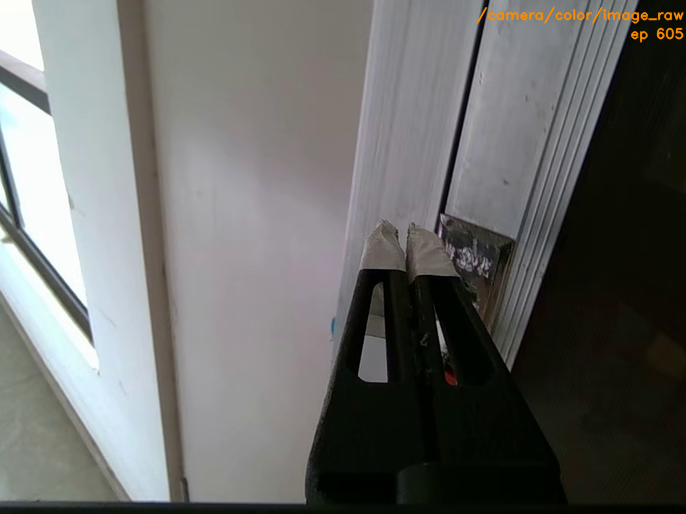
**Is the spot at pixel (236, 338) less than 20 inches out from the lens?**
nope

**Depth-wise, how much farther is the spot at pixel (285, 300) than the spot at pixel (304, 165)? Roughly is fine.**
It's 4 inches farther away.

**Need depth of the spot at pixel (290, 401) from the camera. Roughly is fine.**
Close to 24 inches.

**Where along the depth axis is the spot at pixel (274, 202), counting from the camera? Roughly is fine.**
20 inches, roughly.

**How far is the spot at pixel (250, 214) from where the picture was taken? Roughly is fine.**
It's roughly 22 inches from the lens.

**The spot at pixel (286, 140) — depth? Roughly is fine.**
Somewhere near 19 inches.

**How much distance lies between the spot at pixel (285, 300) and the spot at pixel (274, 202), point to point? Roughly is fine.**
Roughly 5 inches in a straight line.

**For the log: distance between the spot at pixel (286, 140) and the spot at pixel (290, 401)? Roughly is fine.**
Looks like 13 inches.

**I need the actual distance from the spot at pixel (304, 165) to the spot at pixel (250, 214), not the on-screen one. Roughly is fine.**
Best guess: 5 inches.

